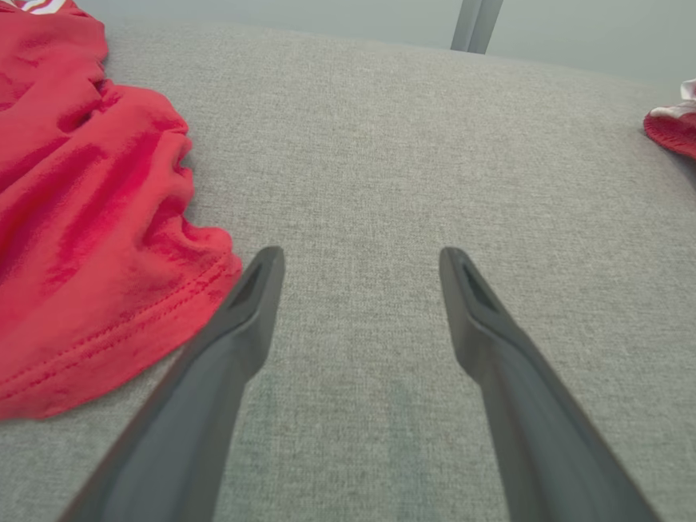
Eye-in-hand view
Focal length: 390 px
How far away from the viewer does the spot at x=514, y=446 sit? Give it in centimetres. 6.7
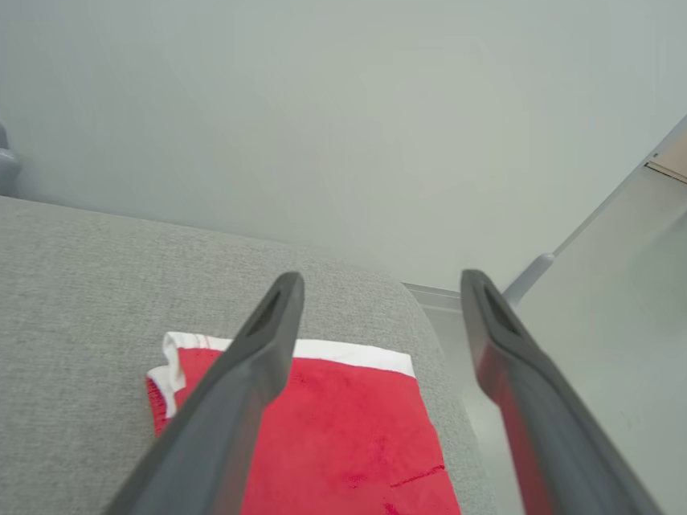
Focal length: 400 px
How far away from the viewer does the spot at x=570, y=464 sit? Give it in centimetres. 6.1
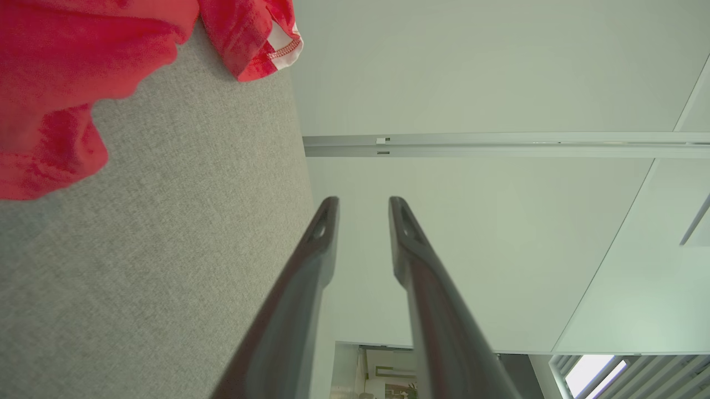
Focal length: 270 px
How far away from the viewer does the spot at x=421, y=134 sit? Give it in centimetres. 64.3
